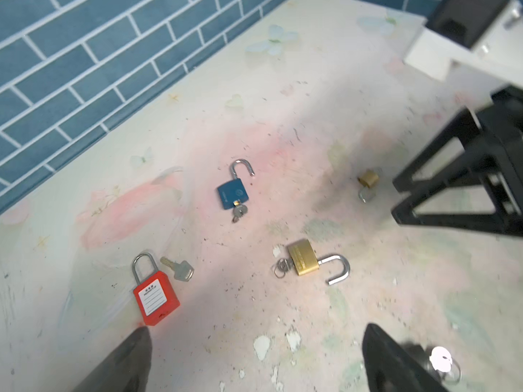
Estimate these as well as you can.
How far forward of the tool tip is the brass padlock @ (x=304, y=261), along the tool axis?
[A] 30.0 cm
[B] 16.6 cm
[B]

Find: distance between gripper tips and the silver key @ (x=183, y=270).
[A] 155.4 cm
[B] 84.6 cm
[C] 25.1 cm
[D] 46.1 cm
[C]

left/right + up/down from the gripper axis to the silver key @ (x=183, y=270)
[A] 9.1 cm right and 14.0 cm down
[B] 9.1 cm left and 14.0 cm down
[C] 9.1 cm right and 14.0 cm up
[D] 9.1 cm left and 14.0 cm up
[B]

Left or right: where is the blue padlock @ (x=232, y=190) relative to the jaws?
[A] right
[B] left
[B]

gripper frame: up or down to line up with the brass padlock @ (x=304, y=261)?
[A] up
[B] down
[B]

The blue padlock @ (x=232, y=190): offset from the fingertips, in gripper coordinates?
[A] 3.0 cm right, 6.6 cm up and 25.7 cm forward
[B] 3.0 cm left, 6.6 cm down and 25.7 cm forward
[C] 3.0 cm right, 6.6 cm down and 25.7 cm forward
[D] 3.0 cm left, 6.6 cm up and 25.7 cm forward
[B]

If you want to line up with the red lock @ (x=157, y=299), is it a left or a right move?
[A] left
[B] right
[A]

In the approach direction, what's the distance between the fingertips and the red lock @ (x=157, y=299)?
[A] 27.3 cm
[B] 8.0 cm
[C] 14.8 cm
[C]

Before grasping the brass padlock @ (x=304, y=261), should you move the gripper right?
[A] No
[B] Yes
[B]

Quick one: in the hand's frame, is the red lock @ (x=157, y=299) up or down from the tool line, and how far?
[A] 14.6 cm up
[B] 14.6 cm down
[B]

